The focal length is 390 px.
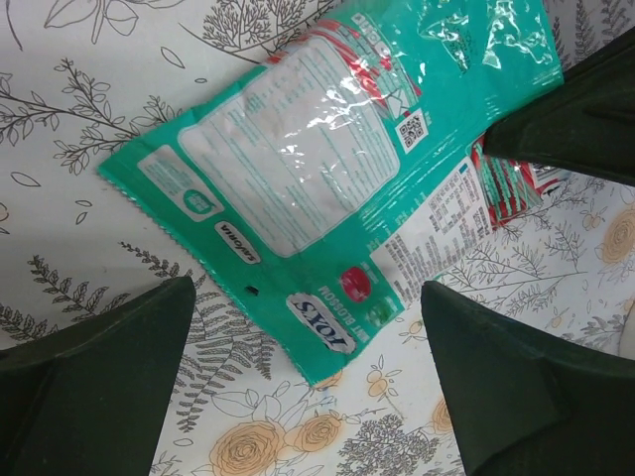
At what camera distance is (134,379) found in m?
0.101

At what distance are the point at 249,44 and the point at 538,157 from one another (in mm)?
123

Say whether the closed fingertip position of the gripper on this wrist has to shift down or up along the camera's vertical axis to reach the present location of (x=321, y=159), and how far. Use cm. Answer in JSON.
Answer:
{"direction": "up", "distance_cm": 4.6}

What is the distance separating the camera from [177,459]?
0.616 feet

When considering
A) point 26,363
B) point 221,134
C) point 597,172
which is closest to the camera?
point 26,363

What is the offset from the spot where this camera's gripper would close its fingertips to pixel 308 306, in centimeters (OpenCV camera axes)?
(0.1, 0.9, 1.3)

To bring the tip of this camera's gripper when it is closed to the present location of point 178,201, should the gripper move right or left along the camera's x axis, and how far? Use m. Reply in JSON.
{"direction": "left", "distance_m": 0.045}

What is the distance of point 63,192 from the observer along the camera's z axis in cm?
13.1

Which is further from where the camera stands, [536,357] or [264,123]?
[264,123]

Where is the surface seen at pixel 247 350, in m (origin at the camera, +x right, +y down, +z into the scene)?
(-0.029, 0.051, 0.182)

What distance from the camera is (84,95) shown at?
12.4 centimetres

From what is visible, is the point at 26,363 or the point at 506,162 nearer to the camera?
the point at 26,363

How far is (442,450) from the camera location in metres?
0.279

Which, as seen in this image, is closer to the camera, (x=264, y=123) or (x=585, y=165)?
(x=264, y=123)

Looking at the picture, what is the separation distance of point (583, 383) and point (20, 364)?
96 millimetres

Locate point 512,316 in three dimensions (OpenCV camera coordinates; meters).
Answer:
(0.135, 0.050, 0.256)

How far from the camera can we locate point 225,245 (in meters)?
0.147

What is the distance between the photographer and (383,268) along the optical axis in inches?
6.32

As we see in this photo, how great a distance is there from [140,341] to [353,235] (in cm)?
8.3

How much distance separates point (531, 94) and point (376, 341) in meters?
0.138

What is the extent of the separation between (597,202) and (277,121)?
0.235 metres

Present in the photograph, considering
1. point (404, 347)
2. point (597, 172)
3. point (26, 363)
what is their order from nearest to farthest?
point (26, 363) → point (597, 172) → point (404, 347)

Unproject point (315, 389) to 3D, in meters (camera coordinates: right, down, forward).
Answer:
(0.003, 0.079, 0.208)

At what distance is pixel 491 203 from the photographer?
0.583ft

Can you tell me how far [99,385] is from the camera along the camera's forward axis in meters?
0.085

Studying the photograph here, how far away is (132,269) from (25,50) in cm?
7.8

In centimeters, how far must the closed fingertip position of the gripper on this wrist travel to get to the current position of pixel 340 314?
2.6
